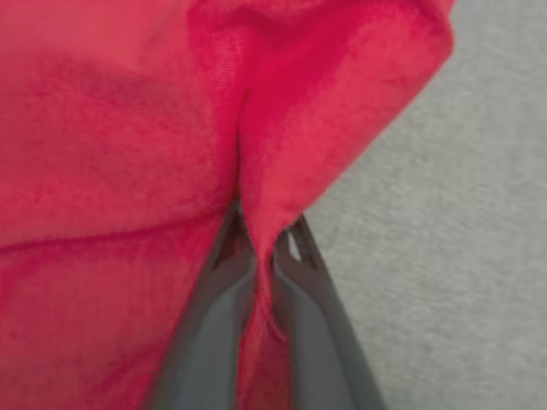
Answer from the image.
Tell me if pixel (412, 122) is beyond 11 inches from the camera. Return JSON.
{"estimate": false}
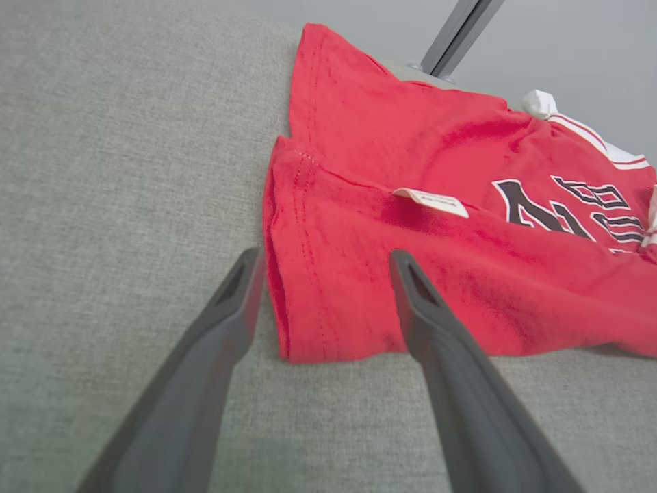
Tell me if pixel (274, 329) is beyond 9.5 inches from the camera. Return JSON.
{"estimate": false}
